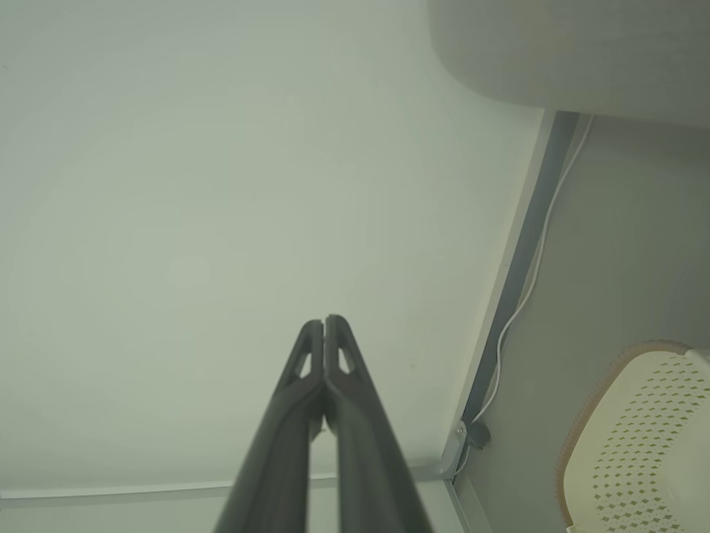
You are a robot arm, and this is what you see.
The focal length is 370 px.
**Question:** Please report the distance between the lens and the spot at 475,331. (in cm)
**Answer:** 86.6 centimetres

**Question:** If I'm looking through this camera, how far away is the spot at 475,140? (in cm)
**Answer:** 69.3 centimetres

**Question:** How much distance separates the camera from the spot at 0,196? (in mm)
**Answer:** 554 millimetres

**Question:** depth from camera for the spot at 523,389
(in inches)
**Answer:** 32.0 inches

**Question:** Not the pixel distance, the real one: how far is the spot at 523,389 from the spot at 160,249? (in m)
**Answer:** 0.807 metres

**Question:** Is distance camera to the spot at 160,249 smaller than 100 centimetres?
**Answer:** Yes

